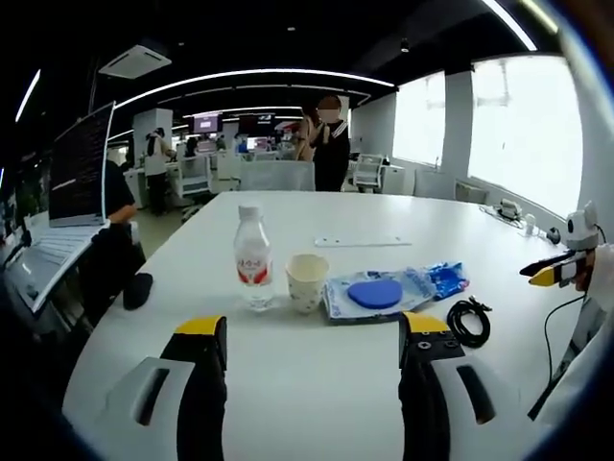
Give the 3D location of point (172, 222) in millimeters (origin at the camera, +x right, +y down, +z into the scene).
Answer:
(-2143, -90, 2542)

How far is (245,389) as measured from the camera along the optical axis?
0.590 ft

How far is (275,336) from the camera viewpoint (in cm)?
26.8

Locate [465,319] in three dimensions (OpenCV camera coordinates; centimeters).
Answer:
(29.5, 17.6, 27.9)

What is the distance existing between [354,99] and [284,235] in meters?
6.49

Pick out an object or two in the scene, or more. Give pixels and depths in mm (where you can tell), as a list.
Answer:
- thin white strip (364,242): 570 mm
- paper cup (306,282): 283 mm
- coiled black cable (467,322)
- white table (317,384): 198 mm
- blue disc (374,293): 351 mm
- open laptop (67,182)

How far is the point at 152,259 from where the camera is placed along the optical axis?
401 mm

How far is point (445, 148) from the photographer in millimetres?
2551

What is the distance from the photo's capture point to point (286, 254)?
0.49 meters

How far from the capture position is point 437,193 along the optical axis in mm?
1423

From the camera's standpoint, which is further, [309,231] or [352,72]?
[352,72]

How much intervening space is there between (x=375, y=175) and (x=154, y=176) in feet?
12.48

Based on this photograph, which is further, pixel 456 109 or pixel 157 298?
pixel 456 109

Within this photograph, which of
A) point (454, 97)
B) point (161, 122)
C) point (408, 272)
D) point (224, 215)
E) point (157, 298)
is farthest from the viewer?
point (161, 122)

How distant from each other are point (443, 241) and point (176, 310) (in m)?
0.77

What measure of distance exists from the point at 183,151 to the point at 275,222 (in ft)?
9.82

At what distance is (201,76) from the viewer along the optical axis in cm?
297.0

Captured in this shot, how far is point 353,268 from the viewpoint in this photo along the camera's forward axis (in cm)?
44.9
